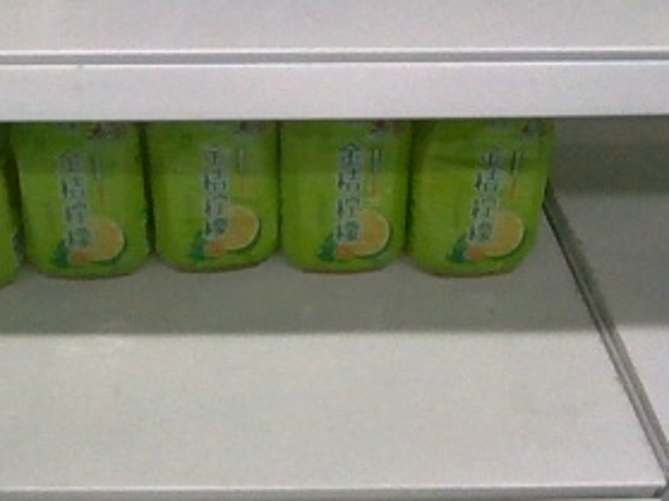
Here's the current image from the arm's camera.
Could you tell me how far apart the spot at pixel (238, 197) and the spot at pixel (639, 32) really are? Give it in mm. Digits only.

312

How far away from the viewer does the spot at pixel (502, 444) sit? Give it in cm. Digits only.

63.9

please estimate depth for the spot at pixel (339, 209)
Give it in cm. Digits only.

71.1

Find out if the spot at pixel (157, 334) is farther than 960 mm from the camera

No

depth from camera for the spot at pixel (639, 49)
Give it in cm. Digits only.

49.8

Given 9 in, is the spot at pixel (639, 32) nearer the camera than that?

No

